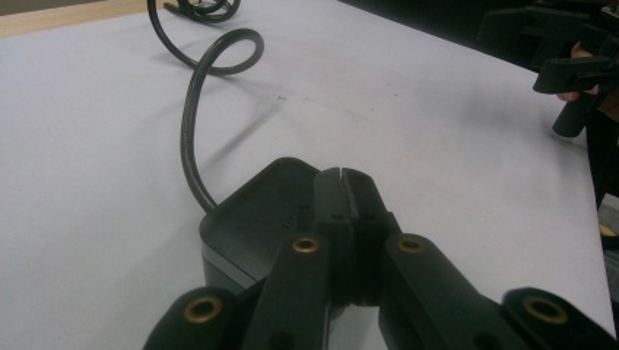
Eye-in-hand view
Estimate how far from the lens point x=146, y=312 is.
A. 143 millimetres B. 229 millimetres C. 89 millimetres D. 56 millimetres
A
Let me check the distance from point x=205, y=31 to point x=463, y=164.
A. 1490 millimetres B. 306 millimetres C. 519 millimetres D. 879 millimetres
B
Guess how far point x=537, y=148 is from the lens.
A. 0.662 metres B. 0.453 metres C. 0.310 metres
C
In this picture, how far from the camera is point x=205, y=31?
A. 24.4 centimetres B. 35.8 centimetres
B
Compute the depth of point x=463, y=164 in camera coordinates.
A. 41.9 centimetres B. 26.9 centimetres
B
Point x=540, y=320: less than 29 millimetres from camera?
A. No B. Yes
A
